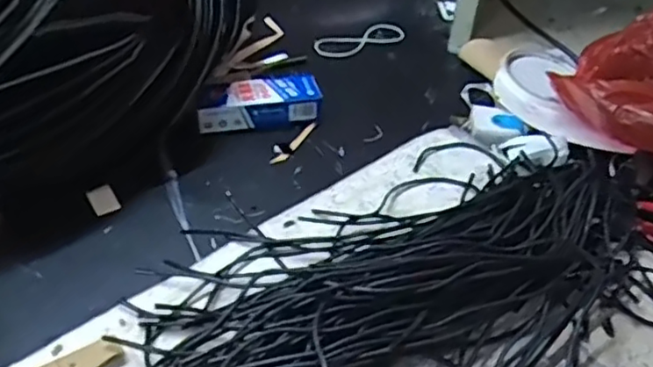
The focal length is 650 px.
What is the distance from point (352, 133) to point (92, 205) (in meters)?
0.214

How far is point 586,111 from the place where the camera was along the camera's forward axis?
1.683 ft

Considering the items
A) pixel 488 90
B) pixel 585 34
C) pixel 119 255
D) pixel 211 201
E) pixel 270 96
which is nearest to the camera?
pixel 119 255

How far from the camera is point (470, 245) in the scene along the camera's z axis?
0.353 meters

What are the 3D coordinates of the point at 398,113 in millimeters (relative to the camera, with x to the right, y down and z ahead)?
(63, -62, 570)

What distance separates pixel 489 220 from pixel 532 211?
29 mm

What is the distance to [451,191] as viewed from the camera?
0.449m

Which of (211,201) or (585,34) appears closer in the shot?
(211,201)

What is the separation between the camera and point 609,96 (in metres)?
0.481

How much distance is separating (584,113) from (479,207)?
0.580 feet

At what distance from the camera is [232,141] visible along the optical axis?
526 millimetres

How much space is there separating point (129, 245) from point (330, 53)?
306mm

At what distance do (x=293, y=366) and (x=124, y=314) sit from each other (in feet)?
0.343

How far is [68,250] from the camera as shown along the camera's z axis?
1.381ft

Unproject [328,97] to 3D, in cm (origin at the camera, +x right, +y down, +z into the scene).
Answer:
(0.2, -7.6, 56.7)

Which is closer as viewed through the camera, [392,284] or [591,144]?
[392,284]

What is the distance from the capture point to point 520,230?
379mm

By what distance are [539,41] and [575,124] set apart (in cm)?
13.1

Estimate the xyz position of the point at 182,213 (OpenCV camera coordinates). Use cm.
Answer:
(-10.0, 2.1, 45.1)

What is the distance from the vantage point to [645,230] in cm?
45.9

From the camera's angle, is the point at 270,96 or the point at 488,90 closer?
the point at 270,96

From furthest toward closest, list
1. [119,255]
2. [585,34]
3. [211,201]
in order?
[585,34] → [211,201] → [119,255]

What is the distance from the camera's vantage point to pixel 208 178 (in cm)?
48.0
